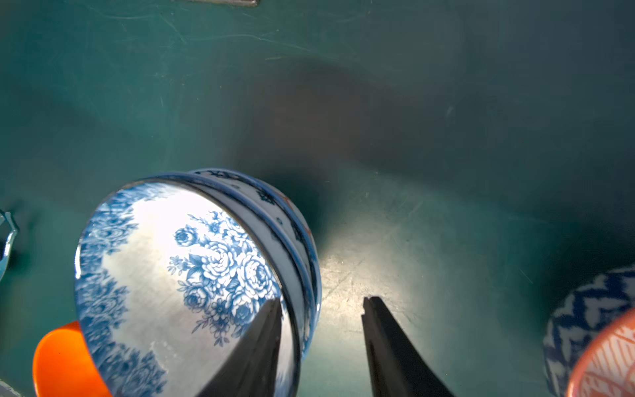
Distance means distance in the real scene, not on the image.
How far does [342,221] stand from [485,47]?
13.3cm

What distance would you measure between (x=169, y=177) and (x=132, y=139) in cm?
16.3

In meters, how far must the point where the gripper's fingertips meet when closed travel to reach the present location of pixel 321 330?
0.100

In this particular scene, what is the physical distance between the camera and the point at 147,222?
117 mm

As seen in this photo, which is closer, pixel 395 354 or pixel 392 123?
pixel 395 354

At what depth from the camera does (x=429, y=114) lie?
5.63 inches

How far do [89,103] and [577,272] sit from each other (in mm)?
398

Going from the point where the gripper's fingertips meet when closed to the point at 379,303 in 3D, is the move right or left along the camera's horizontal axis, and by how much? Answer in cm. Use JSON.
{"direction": "right", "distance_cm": 1.9}

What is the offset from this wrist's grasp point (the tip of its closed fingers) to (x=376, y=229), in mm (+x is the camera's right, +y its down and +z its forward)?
(38, -25, 65)

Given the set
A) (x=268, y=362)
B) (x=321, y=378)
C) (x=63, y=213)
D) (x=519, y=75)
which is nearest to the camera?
(x=268, y=362)

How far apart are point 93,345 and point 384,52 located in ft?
0.721

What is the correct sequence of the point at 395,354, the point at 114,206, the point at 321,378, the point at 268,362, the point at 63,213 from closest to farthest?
the point at 395,354
the point at 268,362
the point at 114,206
the point at 321,378
the point at 63,213

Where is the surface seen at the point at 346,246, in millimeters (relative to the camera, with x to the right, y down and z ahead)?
(22, 39, 166)

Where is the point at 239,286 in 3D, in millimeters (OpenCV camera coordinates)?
(-46, 54, 133)

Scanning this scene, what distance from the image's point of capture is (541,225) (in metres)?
0.136

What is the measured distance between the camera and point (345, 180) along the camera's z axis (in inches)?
6.32

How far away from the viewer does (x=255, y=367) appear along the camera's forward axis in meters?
0.068

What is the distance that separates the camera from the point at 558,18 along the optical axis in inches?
4.82

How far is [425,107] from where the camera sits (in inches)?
5.63

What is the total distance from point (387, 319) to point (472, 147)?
118 mm

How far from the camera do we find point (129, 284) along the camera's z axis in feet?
0.393

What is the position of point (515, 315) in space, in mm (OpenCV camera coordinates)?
(130, 76, 145)

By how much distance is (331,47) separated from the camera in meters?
0.152

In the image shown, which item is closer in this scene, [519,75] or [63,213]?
[519,75]

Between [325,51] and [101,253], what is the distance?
16.9cm

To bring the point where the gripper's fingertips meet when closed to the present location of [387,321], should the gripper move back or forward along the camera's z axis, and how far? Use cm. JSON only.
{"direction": "back", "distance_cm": 2.0}
